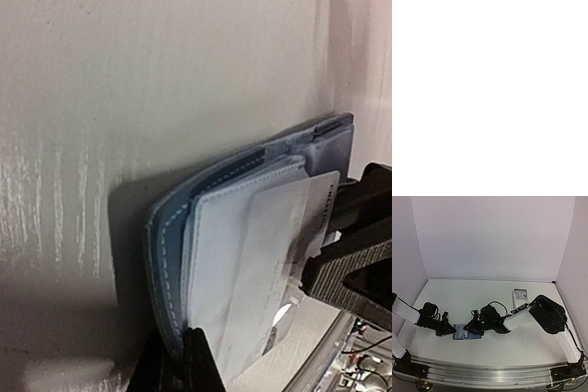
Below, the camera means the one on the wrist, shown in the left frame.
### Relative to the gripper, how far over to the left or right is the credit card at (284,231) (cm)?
right 3.9 centimetres

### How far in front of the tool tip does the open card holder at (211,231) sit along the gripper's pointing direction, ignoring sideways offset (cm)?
0.9 centimetres

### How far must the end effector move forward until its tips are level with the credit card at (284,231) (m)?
0.038 metres

